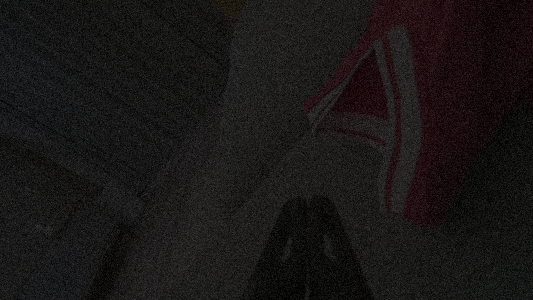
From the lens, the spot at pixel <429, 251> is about 0.6ft away.
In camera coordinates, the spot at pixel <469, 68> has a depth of 0.6ft.
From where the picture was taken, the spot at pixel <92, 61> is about 12.8ft away.
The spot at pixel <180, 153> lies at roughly 12.6ft from the camera.
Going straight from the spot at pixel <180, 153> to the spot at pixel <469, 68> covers 12.4ft.
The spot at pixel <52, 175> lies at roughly 12.2ft from the camera.
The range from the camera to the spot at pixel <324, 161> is 1.1ft.
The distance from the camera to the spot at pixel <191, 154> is 10.9ft.
